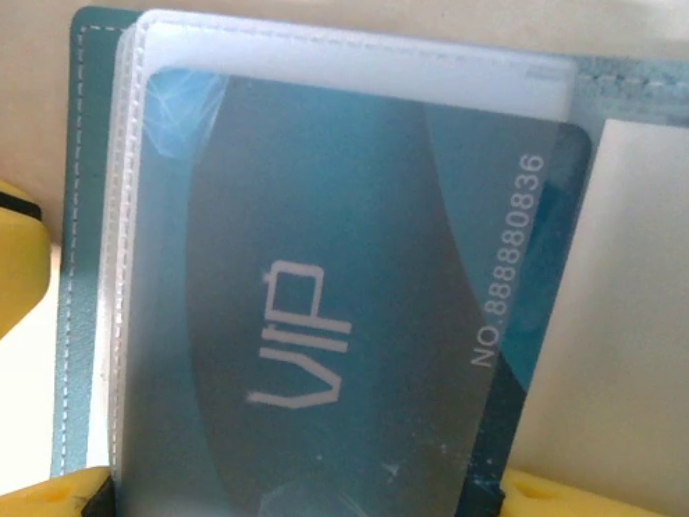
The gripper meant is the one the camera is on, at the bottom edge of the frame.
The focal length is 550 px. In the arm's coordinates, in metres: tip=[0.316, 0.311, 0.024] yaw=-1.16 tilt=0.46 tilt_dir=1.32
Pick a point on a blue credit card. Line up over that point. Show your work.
Blue credit card: at (316, 322)
Where the gripper would land: (292, 493)
Gap right in the image ≈ 0.008 m
Gap up in the image ≈ 0.034 m
Image right, in the arm's axes = (cos(yaw), sin(yaw)) = (cos(-1.16), sin(-1.16)) = (0.399, -0.917)
Image up, in the arm's axes = (-sin(yaw), cos(yaw)) = (0.917, 0.399)
Move = gap right × image right + gap up × image up = 0.008 × (0.399, -0.917) + 0.034 × (0.917, 0.399) = (0.034, 0.006) m
Goal = tip + move = (0.316, 0.311) + (0.034, 0.006) = (0.350, 0.317) m
Length of the move = √(0.034² + 0.006²) = 0.035 m
Lined up to begin with (within 0.02 m)? 0.035 ≥ 0.02, so no
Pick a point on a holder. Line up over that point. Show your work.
Holder: at (88, 155)
Where the gripper would land: (292, 493)
Gap right in the image ≈ -0.042 m
Gap up in the image ≈ 0.057 m
Image right, in the arm's axes = (cos(yaw), sin(yaw)) = (cos(-1.16), sin(-1.16)) = (0.399, -0.917)
Image up, in the arm's axes = (-sin(yaw), cos(yaw)) = (0.917, 0.399)
Move = gap right × image right + gap up × image up = -0.042 × (0.399, -0.917) + 0.057 × (0.917, 0.399) = (0.036, 0.061) m
Goal = tip + move = (0.316, 0.311) + (0.036, 0.061) = (0.352, 0.372) m
Length of the move = √(0.036² + 0.061²) = 0.071 m
Lined up to begin with (within 0.02 m)? 0.071 ≥ 0.02, so no
